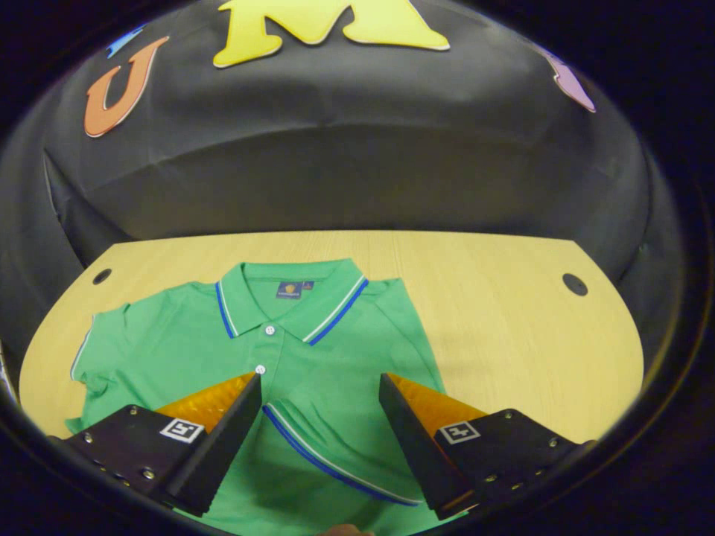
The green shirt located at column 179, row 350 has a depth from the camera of 0.187 m.
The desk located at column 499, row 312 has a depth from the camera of 0.247 m.
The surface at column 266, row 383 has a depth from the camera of 0.174 m.
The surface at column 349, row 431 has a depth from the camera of 0.145 m.
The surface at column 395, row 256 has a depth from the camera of 0.328 m.
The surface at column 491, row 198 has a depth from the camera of 0.330 m.
